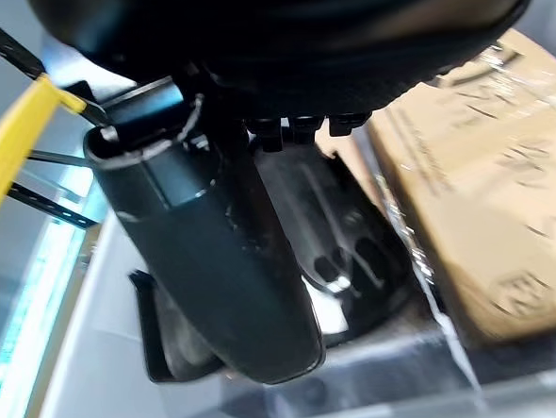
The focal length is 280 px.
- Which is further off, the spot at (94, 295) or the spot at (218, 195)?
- The spot at (94, 295)
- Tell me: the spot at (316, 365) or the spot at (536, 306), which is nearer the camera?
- The spot at (316, 365)
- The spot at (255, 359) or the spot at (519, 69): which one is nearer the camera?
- The spot at (255, 359)
